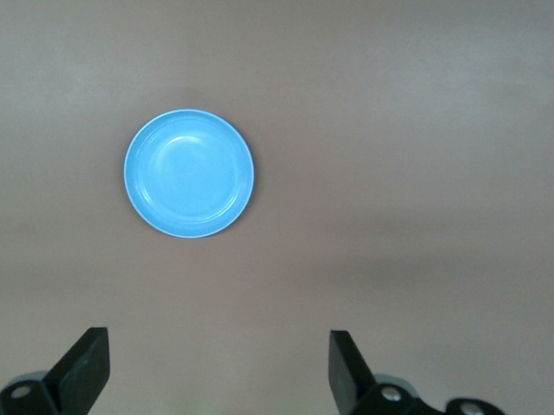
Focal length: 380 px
Query: Measure the width of the light-blue plate from the image.
Result: I'd put it at 20.0cm.
